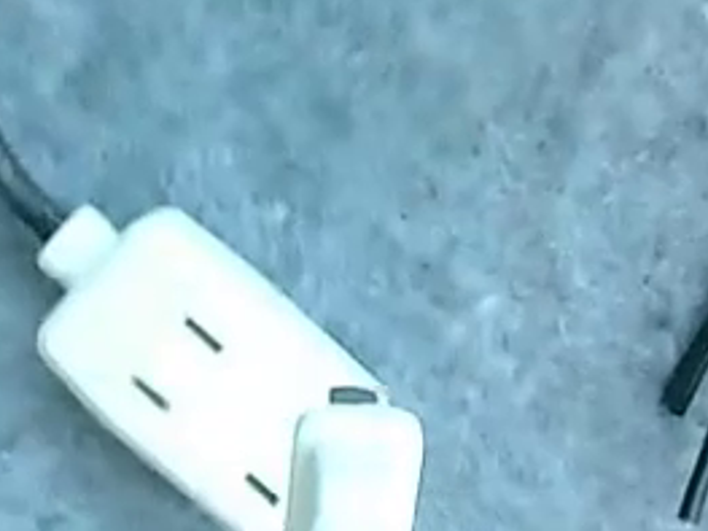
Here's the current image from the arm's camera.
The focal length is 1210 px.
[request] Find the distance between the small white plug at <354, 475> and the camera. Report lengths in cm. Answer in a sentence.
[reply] The range from the camera to the small white plug at <354, 475> is 13.3 cm.
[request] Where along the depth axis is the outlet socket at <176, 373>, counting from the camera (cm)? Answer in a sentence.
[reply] In camera coordinates, the outlet socket at <176, 373> has a depth of 18.4 cm.
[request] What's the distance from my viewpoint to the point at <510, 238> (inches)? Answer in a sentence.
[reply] From where the picture was taken, the point at <510, 238> is about 7.6 in away.
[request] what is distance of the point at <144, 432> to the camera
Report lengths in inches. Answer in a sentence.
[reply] From where the picture was taken, the point at <144, 432> is about 7.3 in away.
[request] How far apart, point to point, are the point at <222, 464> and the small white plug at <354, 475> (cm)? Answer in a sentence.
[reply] Measured in 3D, the distance from the point at <222, 464> to the small white plug at <354, 475> is 5.6 cm.
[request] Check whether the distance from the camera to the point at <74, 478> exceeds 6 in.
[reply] yes
